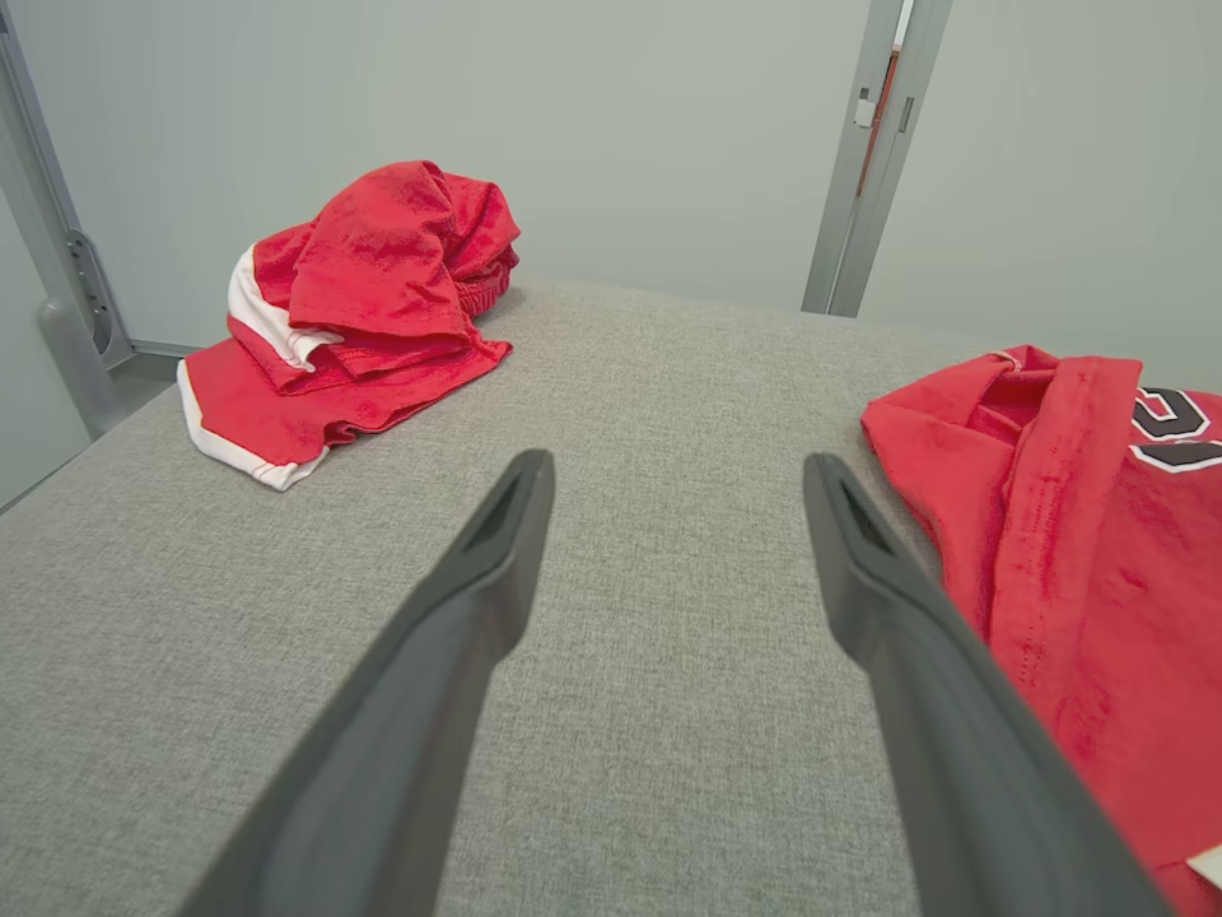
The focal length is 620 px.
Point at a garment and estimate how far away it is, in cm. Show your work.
Position in the image: (362, 288)
Edge pixels: (185, 413), (513, 223)
Apparent span = sqrt((513 - 185)**2 + (413 - 223)**2) = 379 px
Actual span ~ 21.4 cm
Depth = focal length * actual span / apparent span = 620 * 21.4 / 379 = 35.0 cm
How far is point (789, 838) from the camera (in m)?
0.174
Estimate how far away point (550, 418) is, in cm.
31.3
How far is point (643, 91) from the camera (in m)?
0.676
